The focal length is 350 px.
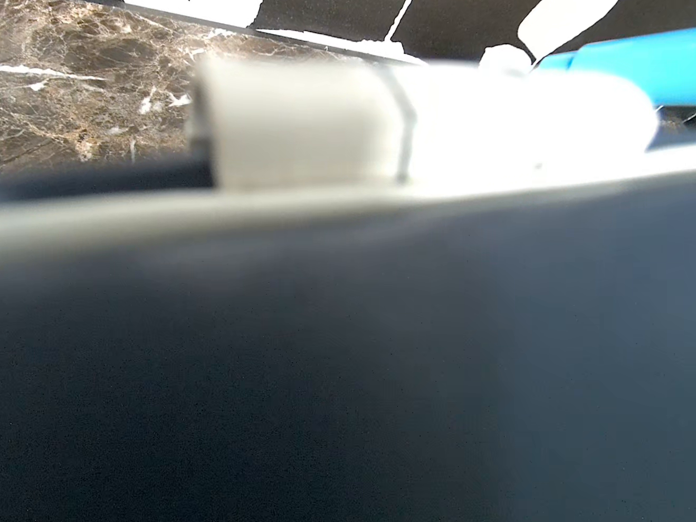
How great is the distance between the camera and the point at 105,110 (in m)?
0.243

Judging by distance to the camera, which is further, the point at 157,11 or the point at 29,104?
the point at 157,11

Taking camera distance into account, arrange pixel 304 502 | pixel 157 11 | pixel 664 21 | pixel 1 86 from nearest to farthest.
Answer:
pixel 304 502, pixel 1 86, pixel 157 11, pixel 664 21

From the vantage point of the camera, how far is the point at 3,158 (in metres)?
0.209

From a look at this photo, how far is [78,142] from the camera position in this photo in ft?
0.752

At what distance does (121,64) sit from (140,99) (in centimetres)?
3.6

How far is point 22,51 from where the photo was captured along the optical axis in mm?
235

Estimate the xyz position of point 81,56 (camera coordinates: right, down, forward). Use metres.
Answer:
(-0.210, -0.151, 0.250)

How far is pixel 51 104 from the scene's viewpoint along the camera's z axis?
0.757ft

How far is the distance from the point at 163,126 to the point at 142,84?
0.041 m

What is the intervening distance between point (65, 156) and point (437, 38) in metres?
0.369

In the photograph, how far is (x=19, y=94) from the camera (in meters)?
0.225

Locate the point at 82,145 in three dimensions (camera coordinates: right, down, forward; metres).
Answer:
(-0.191, -0.077, 0.229)

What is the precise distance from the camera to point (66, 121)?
0.756ft

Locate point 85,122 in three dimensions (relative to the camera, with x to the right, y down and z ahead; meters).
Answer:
(-0.194, -0.096, 0.235)

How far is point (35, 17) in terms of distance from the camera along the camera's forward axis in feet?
0.808

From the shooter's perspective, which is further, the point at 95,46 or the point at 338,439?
the point at 95,46

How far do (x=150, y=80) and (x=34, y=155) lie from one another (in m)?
0.101

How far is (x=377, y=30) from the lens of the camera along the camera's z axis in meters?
0.372

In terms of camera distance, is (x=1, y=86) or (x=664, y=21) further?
(x=664, y=21)

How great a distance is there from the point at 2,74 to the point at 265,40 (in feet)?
0.684

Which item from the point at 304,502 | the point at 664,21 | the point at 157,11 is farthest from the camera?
the point at 664,21

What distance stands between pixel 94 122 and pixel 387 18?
0.291 meters
